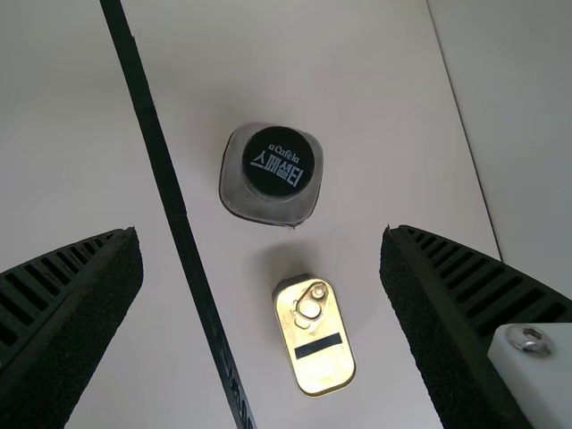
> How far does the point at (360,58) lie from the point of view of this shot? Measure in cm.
36.1 centimeters
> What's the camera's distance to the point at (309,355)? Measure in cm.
30.4 centimeters
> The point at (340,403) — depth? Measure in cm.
35.4 centimeters
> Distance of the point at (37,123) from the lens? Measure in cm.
32.4 centimeters
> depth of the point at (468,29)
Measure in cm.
33.1 centimeters
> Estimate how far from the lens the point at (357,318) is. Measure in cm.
35.7 centimeters
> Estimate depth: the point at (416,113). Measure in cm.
36.7 centimeters
